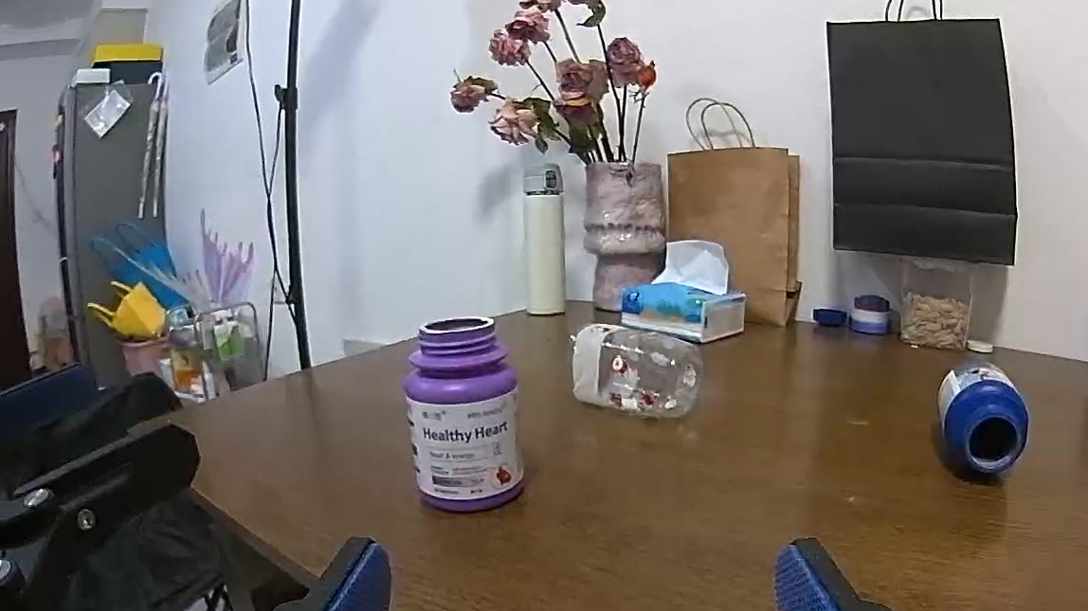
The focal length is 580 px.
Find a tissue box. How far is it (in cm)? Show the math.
Location: (679, 311)
Opposite edges: (622, 305), (744, 320)
Size in pixels = sqrt((744 - 622)^2 + (320 - 305)^2) = 123 px
Actual size ≈ 16.2 cm
Distance = focal length * actual size / size in pixels = 580 * 16.2 / 123 = 76.4 cm
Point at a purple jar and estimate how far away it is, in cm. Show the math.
Location: (462, 384)
Opposite edges: (409, 419), (516, 410)
Size in pixels = sqrt((516 - 409)^2 + (419 - 410)^2) = 107 px
Actual size ≈ 5.7 cm
Distance = focal length * actual size / size in pixels = 580 * 5.7 / 107 = 30.9 cm
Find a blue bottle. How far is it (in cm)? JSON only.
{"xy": [984, 418], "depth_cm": 29.7}
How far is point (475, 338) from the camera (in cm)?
30.0
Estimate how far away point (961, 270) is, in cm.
63.3
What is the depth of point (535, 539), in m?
0.285
